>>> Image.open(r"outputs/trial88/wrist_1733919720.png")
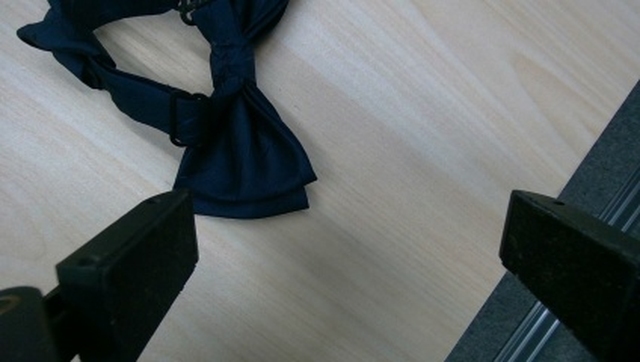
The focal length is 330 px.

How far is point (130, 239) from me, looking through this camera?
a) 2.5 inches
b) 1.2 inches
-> a)
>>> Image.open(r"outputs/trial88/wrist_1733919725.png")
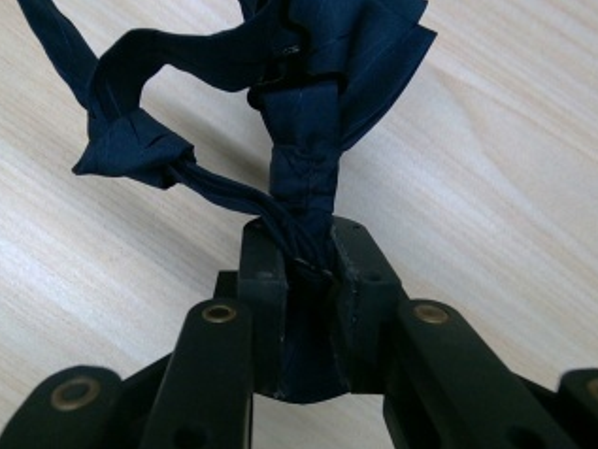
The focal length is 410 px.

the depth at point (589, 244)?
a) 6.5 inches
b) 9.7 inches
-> a)
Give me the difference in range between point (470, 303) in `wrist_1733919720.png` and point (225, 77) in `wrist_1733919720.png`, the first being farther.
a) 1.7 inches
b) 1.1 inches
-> b)
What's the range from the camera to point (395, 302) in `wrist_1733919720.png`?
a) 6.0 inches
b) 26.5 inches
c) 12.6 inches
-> a)
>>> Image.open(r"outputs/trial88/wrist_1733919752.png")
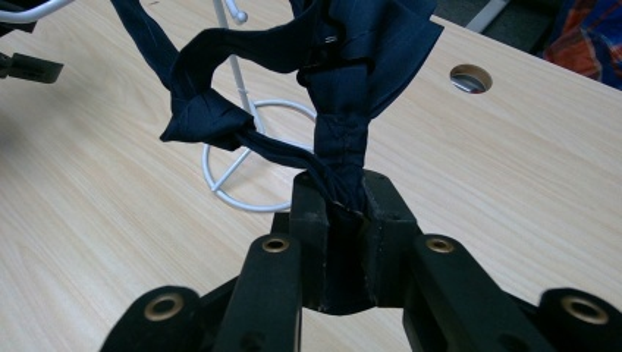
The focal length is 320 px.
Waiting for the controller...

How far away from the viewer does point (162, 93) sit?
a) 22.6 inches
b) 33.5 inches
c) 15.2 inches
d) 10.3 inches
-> c)
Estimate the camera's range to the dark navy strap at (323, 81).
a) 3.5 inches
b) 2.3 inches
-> a)
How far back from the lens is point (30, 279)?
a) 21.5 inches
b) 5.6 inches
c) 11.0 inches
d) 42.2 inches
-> c)
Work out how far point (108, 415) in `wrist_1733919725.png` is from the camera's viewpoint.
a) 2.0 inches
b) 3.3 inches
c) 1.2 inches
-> a)
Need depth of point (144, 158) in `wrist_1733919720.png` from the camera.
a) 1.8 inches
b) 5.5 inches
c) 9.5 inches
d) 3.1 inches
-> b)
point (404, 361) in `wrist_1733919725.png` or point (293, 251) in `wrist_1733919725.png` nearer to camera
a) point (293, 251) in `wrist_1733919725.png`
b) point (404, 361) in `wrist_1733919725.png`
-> b)
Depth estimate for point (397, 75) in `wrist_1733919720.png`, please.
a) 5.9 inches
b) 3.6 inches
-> a)
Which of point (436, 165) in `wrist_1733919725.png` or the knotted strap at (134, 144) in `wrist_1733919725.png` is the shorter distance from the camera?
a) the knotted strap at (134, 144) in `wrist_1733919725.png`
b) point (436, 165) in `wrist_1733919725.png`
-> a)
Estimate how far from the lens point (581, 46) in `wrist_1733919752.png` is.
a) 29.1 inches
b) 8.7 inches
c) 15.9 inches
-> a)
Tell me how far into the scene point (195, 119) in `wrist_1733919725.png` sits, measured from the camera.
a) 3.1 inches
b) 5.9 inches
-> b)
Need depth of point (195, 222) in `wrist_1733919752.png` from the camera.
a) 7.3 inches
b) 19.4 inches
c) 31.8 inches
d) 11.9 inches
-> d)
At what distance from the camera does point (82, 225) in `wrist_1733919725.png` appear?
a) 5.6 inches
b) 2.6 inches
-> a)
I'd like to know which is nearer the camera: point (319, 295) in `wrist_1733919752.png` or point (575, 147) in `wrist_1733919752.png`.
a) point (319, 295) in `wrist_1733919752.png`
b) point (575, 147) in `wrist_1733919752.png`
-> a)
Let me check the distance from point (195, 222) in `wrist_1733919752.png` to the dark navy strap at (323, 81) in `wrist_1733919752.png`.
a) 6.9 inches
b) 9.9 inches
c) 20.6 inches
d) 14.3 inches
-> b)
